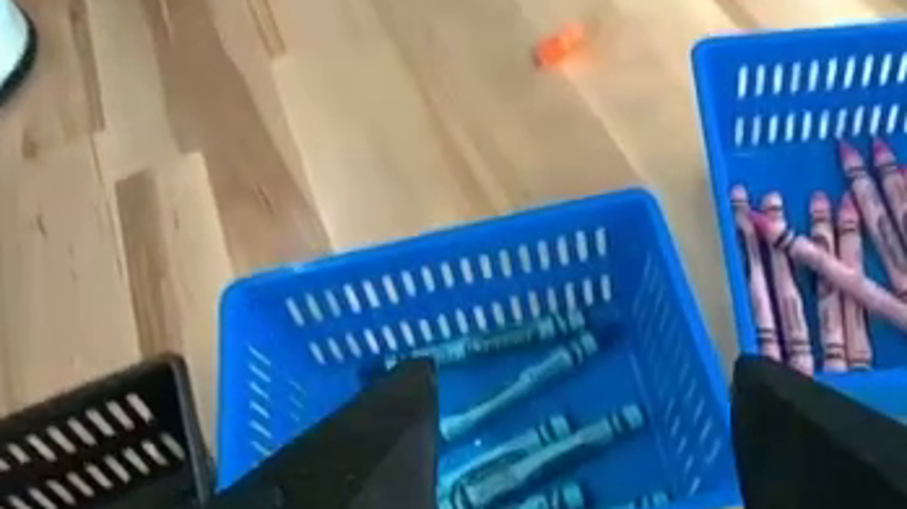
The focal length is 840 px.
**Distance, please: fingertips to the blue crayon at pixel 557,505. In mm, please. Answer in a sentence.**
I'd put it at 189 mm.

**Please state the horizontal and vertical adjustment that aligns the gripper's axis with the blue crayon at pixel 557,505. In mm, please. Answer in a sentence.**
The in-plane displacement from the gripper axis to the blue crayon at pixel 557,505 amounts to 2 mm to the right and 127 mm down.

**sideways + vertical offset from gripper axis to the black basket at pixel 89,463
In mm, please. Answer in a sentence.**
Shift 161 mm to the left and 118 mm down.

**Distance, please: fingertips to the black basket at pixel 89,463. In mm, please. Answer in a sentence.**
I'd put it at 250 mm.

